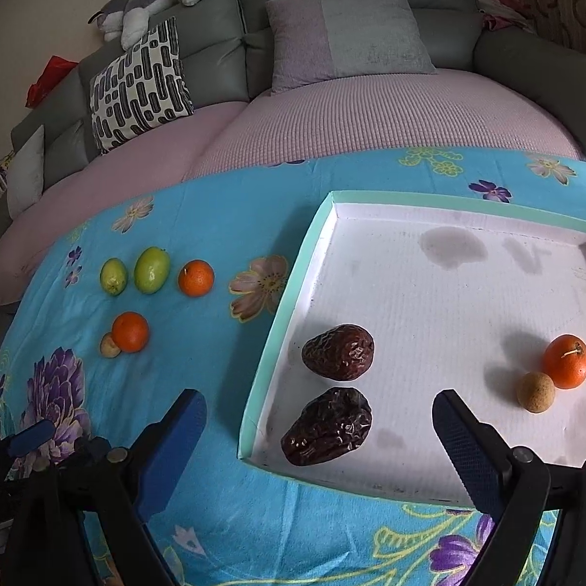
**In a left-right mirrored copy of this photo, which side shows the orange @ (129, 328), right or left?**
right

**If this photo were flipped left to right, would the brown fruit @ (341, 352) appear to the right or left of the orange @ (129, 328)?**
left

